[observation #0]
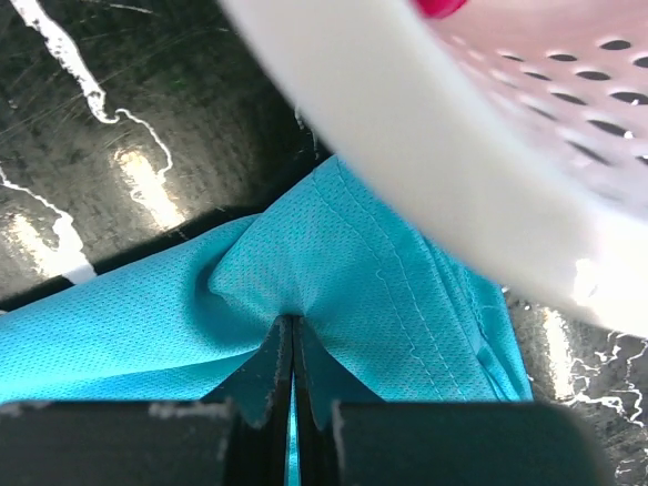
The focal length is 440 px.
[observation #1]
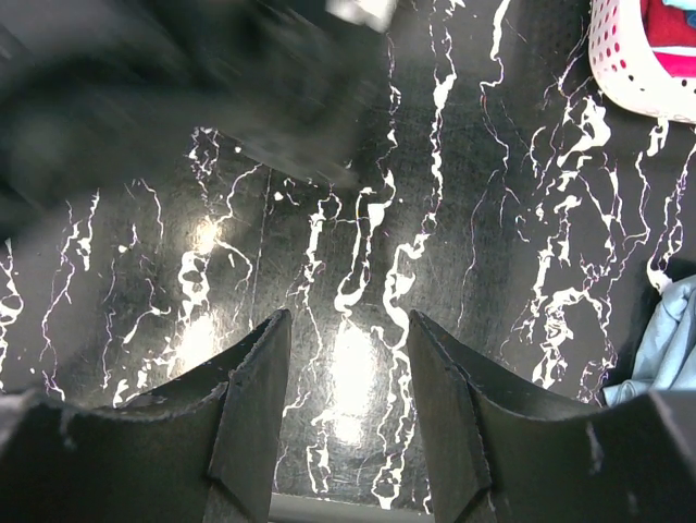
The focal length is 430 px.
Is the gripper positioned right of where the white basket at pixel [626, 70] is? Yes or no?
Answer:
no
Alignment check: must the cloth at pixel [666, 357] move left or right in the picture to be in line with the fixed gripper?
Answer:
left
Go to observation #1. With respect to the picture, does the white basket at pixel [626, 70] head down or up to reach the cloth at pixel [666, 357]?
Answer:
down
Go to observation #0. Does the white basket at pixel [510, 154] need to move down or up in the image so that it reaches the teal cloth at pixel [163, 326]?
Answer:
down
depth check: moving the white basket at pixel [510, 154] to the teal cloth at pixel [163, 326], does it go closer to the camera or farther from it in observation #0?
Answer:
farther
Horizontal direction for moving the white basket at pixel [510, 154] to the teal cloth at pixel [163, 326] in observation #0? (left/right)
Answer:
left
